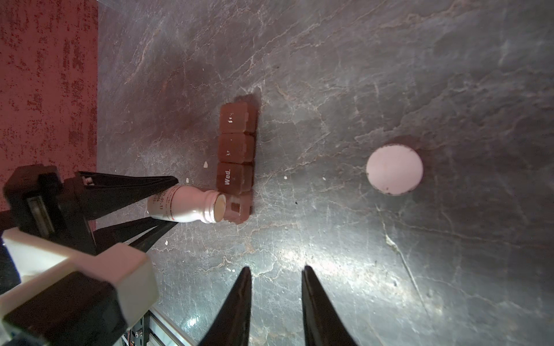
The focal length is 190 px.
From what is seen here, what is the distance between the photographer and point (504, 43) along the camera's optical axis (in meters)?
0.106

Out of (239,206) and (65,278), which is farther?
(239,206)

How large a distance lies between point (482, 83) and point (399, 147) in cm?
5.3

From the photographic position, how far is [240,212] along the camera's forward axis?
7.70 inches

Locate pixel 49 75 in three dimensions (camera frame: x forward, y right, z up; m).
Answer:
(0.523, -0.604, 0.233)

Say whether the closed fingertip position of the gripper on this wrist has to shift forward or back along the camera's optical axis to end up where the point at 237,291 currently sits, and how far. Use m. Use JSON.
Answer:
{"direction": "back", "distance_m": 0.018}

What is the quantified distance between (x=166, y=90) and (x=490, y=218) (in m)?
0.399

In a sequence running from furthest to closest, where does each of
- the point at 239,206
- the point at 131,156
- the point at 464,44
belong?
1. the point at 131,156
2. the point at 239,206
3. the point at 464,44

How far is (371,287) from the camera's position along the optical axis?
0.145m

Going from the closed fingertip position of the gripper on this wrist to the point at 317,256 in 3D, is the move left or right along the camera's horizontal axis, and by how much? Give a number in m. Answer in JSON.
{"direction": "right", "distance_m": 0.039}

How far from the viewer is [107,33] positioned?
505mm

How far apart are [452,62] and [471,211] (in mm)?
85

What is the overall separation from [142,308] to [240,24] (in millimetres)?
258

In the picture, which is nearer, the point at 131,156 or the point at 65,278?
the point at 65,278

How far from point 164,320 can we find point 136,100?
38.7cm

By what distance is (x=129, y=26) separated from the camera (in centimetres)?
41.7

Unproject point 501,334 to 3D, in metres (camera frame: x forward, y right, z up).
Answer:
(0.107, 0.125, -0.086)

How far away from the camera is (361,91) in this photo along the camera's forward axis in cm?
14.9

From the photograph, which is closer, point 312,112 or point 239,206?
point 312,112

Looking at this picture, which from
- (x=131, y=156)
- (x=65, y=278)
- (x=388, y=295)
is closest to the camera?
(x=65, y=278)

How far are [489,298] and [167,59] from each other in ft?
1.429

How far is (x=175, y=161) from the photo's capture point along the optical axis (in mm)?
306

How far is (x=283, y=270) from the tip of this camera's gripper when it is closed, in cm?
10.5

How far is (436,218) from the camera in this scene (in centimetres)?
12.3

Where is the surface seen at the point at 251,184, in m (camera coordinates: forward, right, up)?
(0.204, -0.023, -0.016)

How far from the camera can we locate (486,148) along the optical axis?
4.35 inches

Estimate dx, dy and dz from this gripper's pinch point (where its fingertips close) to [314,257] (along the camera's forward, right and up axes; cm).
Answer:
(7.6, 3.7, -2.3)
